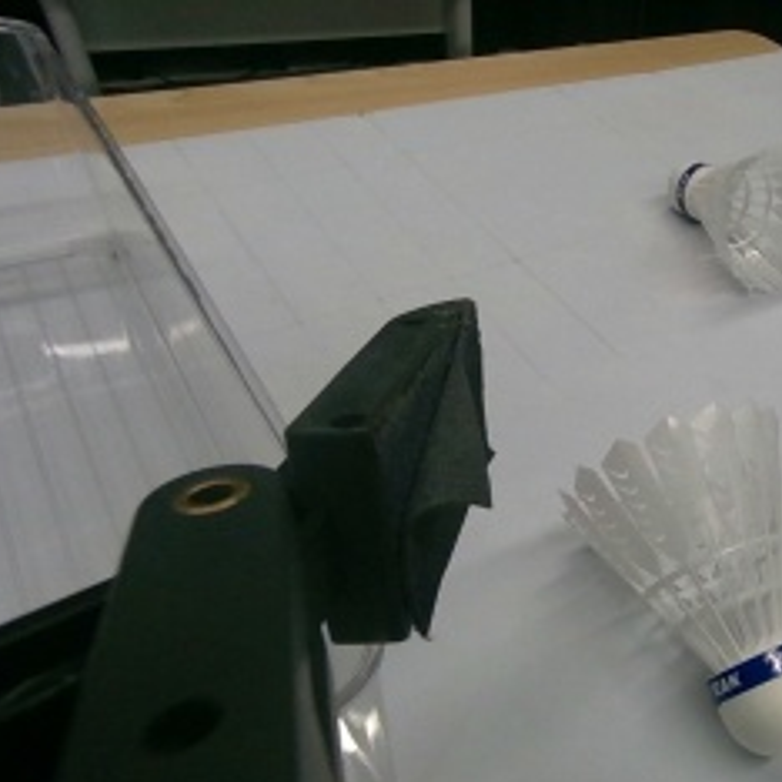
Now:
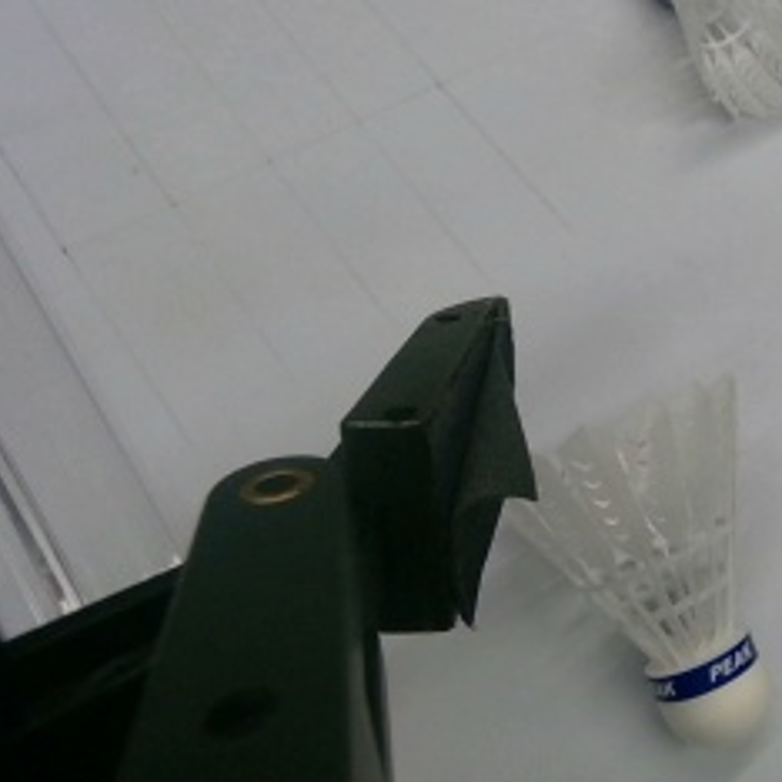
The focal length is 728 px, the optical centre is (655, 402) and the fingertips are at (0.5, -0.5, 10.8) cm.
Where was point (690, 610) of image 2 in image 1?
[744, 607]
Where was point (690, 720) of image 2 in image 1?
[749, 713]
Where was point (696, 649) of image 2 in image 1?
[750, 648]
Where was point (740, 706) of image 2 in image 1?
out of view
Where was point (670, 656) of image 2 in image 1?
[725, 657]
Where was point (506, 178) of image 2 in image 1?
[567, 321]
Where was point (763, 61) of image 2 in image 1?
[768, 258]
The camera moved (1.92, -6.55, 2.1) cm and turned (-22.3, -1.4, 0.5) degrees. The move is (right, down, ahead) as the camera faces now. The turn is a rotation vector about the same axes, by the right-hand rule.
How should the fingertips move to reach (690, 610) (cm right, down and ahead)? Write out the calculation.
In image 1: (744, 607)
Lens distortion: small
Without the rotation = (744, 607) rotated by (22.3, 1.4, -0.5) degrees = (760, 317)
Shift in y = 317 - 610 = -293 px
Pixels from centre = 317 - 402 = -85 px
Depth = (focal length * move down - pixels from centre * move ahead) / shift = (728 * (-6.55) - (-85) * 2.1) / (-293) = (-4768.4 - (-178.5)) / (-293) = -4589.9 / (-293) = 15.7 cm
Right of the camera = (x - centre x) * depth / focal length = (690 - 655) * 15.7 / 728 = 0.8 cm
Down from the camera = (y - centre y) * depth / focal length = (610 - 402) * 15.7 / 728 = 4.5 cm
Offset = (right, down, depth) - fingertips = (0.8, 4.5, 15.7) - (0.5, -0.5, 10.8) = (0.3, 5.0, 4.9) cm
Between the fingers? no
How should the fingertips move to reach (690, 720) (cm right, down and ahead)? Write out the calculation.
In image 1: (749, 713)
Lens distortion: small
Without the rotation = (749, 713) rotated by (22.3, 1.4, -0.5) degrees = (760, 412)
Shift in y = 412 - 720 = -308 px
Pixels from centre = 412 - 402 = 10 px
Depth = (focal length * move down - pixels from centre * move ahead) / shift = (728 * (-6.55) - 10 * 2.1) / (-308) = (-4768.4 - 21) / (-308) = -4789.4 / (-308) = 15.5 cm
Right of the camera = (x - centre x) * depth / focal length = (690 - 655) * 15.5 / 728 = 0.7 cm
Down from the camera = (y - centre y) * depth / focal length = (720 - 402) * 15.5 / 728 = 6.8 cm
Offset = (right, down, depth) - fingertips = (0.7, 6.8, 15.5) - (0.5, -0.5, 10.8) = (0.2, 7.3, 4.7) cm
Between the fingers? no
